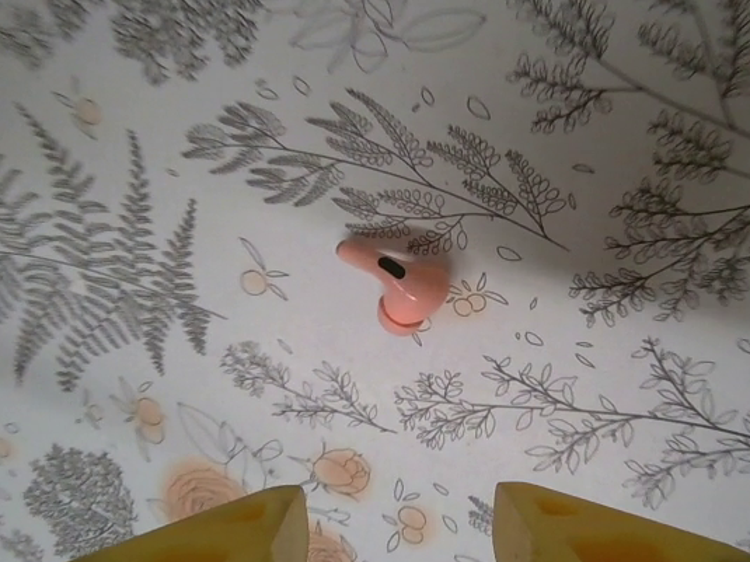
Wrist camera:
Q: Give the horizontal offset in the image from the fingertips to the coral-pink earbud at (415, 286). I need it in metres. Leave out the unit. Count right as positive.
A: 0.005
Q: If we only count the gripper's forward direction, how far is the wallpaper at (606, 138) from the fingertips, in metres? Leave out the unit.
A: 0.062
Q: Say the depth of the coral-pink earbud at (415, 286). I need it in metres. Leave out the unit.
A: 0.136
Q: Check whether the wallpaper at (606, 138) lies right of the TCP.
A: yes
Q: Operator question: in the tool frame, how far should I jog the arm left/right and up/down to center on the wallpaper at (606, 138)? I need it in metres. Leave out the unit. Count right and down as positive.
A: 0.049, -0.052
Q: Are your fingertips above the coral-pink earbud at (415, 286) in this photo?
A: no
